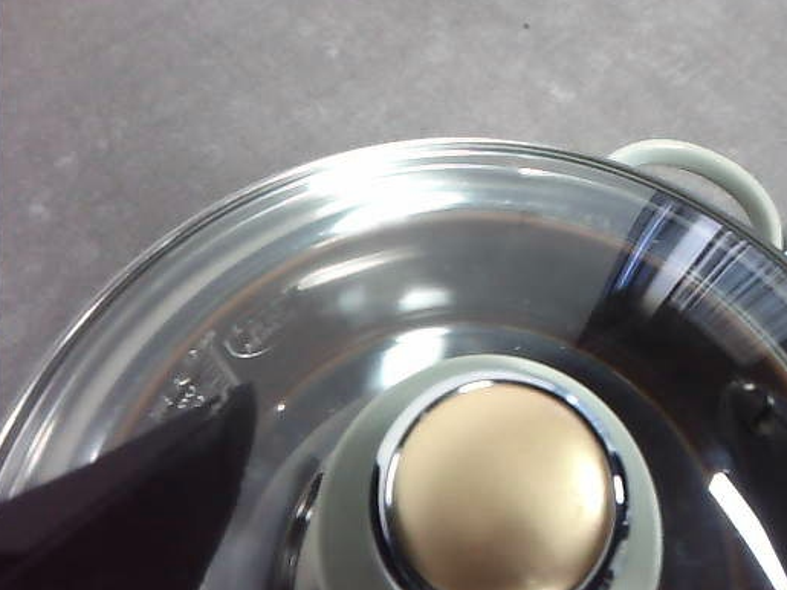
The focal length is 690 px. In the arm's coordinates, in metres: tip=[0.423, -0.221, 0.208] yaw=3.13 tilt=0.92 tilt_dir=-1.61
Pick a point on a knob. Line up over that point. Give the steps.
Knob: pixel (505, 499)
Spot straight below the gripper: (492, 402)
Error right in the picture ≈ 0.002 m
Error up in the picture ≈ -0.018 m
Picture right, in the arm's axes = (cos(yaw), sin(yaw)) = (cos(3.13), sin(3.13)) = (-1.000, 0.012)
Picture up, in the arm's axes = (-sin(yaw), cos(yaw)) = (-0.012, -1.000)
Move = error right × picture right + error up × picture up = 0.002 × (-1.000, 0.012) + (-0.018) × (-0.012, -1.000) = (-0.002, 0.018) m
Goal = tip + move = (0.423, -0.221) + (-0.002, 0.018) = (0.421, -0.203) m
Length of the move = √((-0.002)² + 0.018²) = 0.018 m
Lined up before moving (within 0.02 m)? 0.018 < 0.02, so yes
